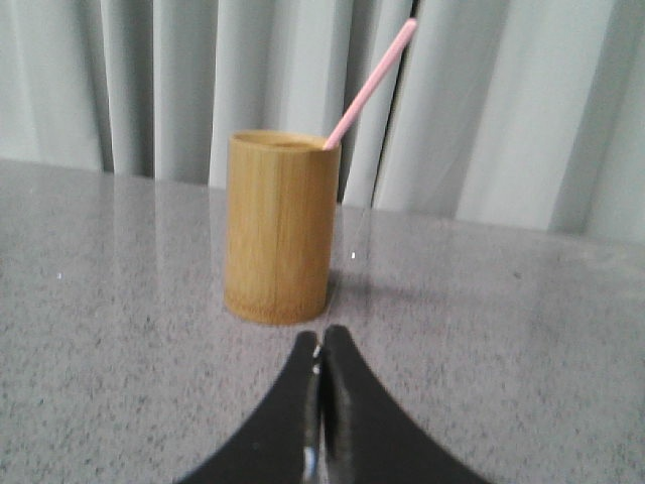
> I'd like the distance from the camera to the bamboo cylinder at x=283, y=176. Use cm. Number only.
31.7
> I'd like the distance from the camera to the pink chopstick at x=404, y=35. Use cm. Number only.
31.2
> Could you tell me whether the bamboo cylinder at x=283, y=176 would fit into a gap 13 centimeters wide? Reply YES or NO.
YES.
